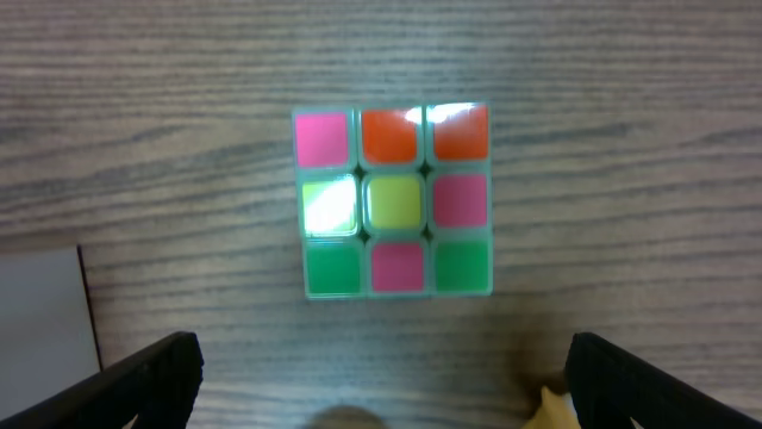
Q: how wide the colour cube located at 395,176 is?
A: About 5.4 centimetres.
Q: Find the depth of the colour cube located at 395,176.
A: About 10.8 centimetres.
